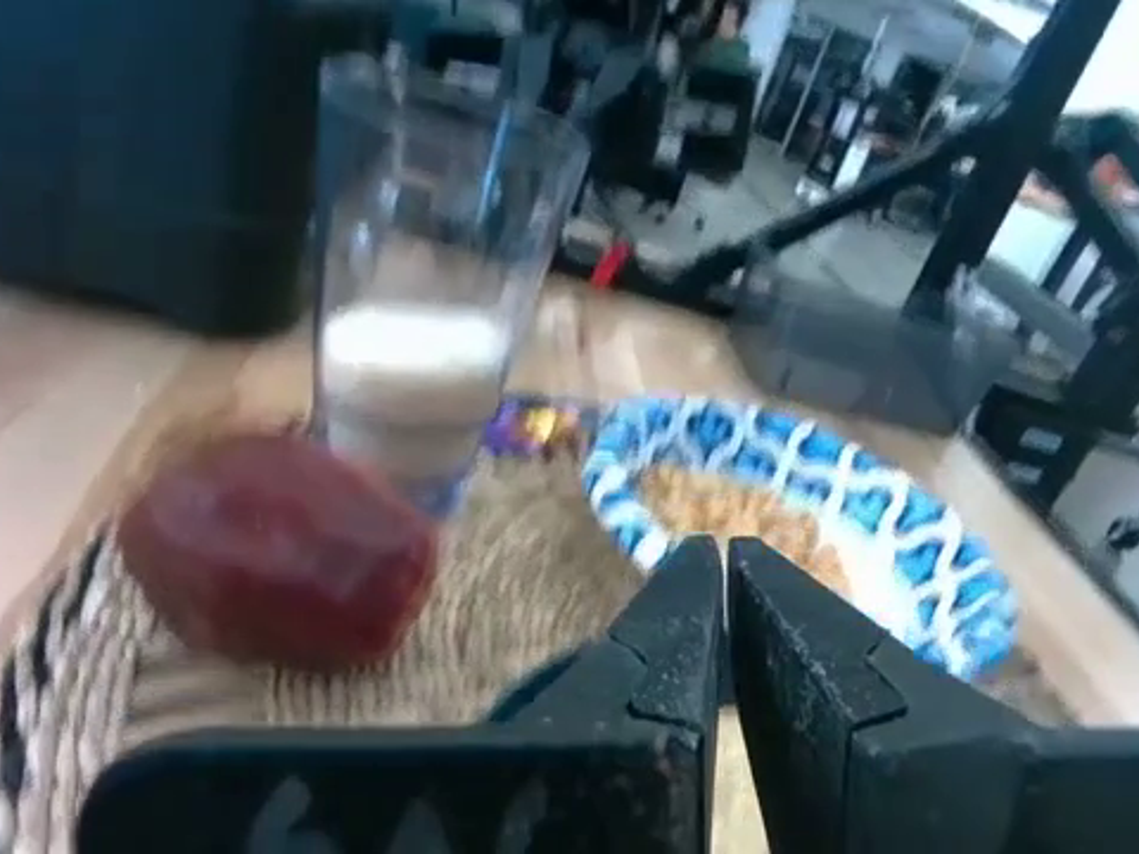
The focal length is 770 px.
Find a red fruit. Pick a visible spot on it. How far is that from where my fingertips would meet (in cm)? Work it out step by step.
Where the fingertips would meet: at (725, 568), depth ≈ 11.0 cm
Red fruit: at (276, 546), depth ≈ 19.1 cm
Forward = object depth - fingertip depth = 19.1 - 11.0 = 8.1 cm
Right of the fingertips ≈ -10.5 cm
Down from the fingertips ≈ 0.9 cm
Straight-line distance = sqrt(forward^2 + right^2 + down^2) = sqrt(8.1^2 + (-10.5)^2 + 0.9^2) = 13.3 cm
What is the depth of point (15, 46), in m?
0.30
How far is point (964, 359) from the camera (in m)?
0.58
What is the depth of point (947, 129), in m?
0.63
